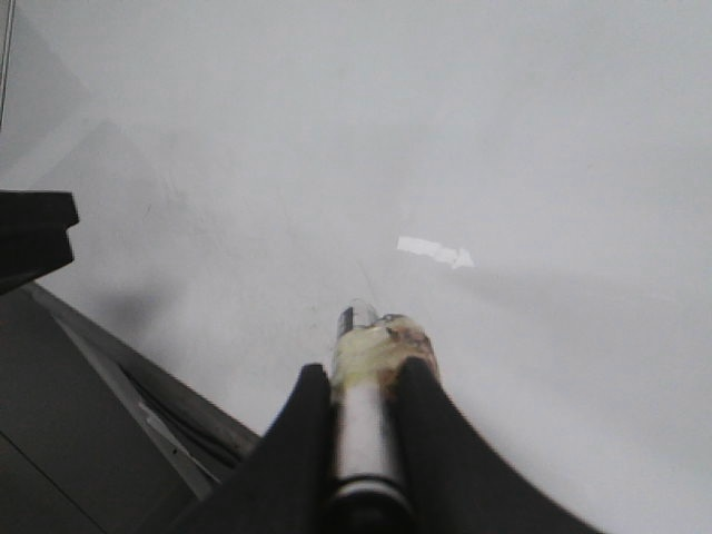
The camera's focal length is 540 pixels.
Q: I need to know: is the surface at <82, 516> nearer the camera than the surface at <166, 71> is? Write 1 for yes and 0 for no.
A: 0
Q: Please tell me the depth of the surface at <557, 464> as seen from the camera.
A: Approximately 24.3 centimeters.
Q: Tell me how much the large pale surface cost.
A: Can't tell from the photo
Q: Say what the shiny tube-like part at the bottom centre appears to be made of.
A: Metal or shiny plastic
Q: Which sits further from the lens, the spot near <362, 427> or the surface at <663, 214>?
A: The surface at <663, 214>.
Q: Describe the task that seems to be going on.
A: Possibly gripping a small object
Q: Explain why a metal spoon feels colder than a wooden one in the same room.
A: Metal conducts heat away from your hand faster than wood does.
